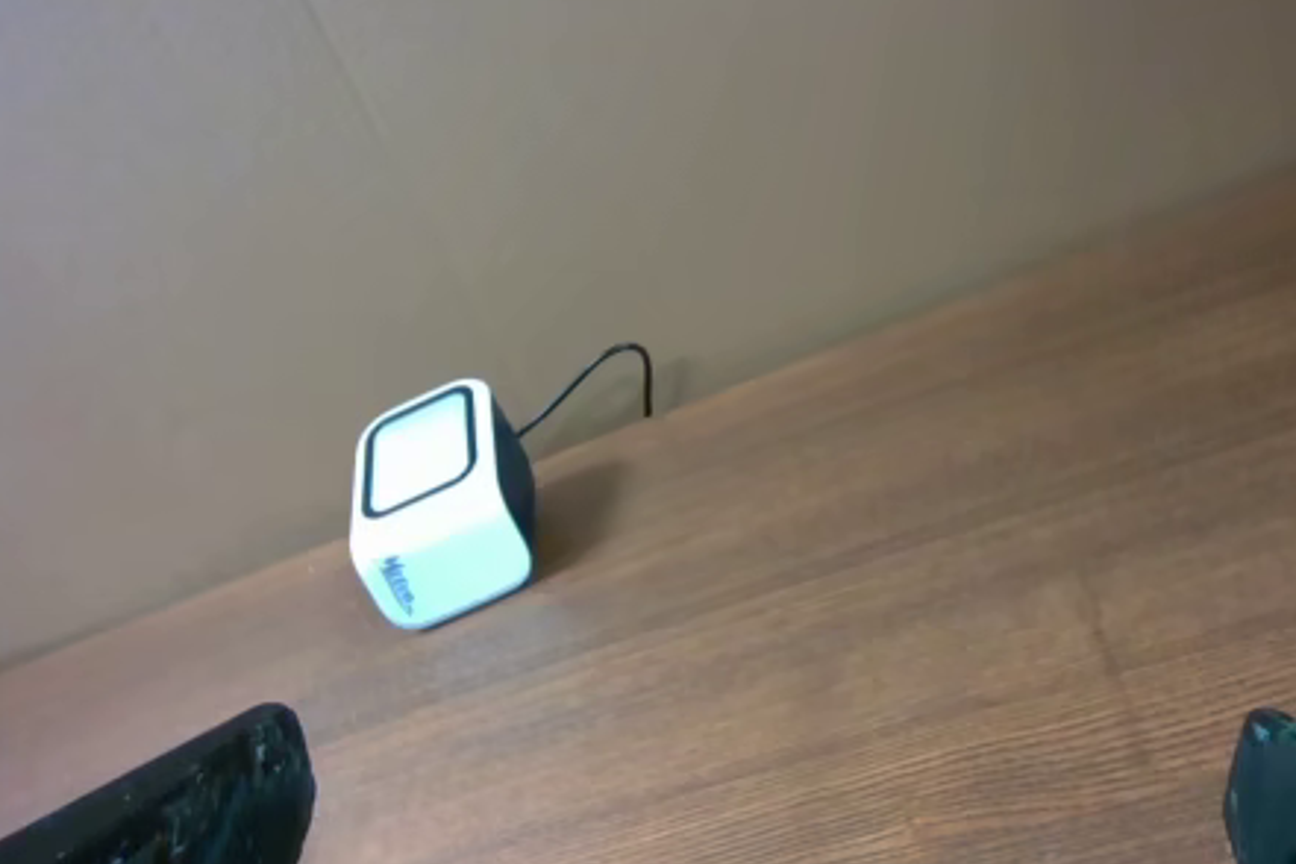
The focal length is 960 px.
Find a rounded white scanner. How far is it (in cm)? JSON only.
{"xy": [442, 524], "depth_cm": 50.1}
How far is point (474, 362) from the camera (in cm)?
65.0
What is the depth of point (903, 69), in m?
0.571
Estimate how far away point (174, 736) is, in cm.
53.9
